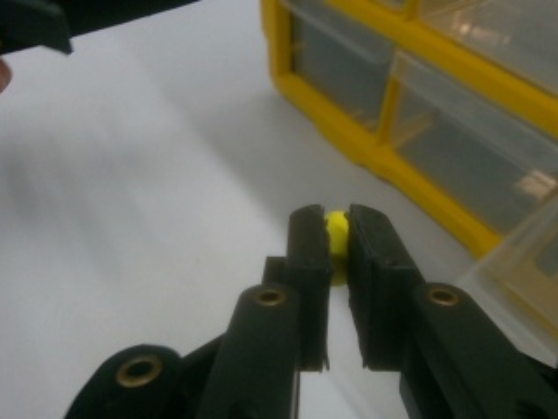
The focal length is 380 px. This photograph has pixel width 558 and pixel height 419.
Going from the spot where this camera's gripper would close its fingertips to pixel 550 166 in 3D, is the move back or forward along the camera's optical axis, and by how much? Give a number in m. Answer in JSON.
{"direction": "forward", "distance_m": 0.060}

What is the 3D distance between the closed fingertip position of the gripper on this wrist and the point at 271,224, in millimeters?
164

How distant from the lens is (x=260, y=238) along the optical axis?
0.27 meters

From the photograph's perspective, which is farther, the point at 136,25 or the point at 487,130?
the point at 136,25

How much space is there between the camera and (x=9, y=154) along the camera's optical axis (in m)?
0.33

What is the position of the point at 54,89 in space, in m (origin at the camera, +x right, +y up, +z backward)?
(-0.218, 0.117, -0.380)

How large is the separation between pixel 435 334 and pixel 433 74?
0.19m

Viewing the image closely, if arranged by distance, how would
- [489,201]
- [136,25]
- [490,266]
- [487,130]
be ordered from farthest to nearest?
[136,25] > [489,201] > [487,130] > [490,266]

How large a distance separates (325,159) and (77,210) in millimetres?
194

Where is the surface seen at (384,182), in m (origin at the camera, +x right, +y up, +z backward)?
(0.083, 0.021, -0.294)

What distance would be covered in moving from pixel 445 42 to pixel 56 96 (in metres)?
0.35

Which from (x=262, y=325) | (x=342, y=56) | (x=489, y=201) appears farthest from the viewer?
(x=342, y=56)

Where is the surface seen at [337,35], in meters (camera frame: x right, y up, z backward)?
(0.040, 0.117, -0.253)

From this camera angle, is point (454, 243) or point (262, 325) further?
point (454, 243)

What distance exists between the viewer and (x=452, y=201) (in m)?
0.25

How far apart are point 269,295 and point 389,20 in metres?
0.20

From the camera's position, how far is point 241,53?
41.1cm

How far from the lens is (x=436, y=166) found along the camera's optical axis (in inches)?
9.96

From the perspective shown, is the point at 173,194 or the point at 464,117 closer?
the point at 464,117

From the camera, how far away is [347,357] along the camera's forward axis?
21.6 centimetres

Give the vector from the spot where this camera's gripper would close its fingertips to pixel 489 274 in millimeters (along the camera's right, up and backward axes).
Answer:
(63, -16, -24)

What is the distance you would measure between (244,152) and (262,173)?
0.094 ft

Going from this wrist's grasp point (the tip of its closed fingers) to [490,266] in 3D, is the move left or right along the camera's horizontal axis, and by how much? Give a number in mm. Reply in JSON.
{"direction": "right", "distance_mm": 64}

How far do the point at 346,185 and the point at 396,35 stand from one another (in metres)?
0.11

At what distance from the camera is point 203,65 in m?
0.40

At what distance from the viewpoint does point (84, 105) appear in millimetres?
365

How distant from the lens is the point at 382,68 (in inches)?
9.86
